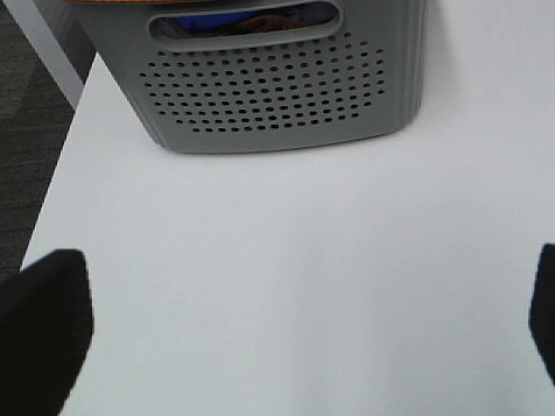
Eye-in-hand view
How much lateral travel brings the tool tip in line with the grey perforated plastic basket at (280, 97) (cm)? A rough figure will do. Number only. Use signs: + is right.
-2
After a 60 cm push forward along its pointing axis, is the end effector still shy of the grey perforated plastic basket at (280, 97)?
no
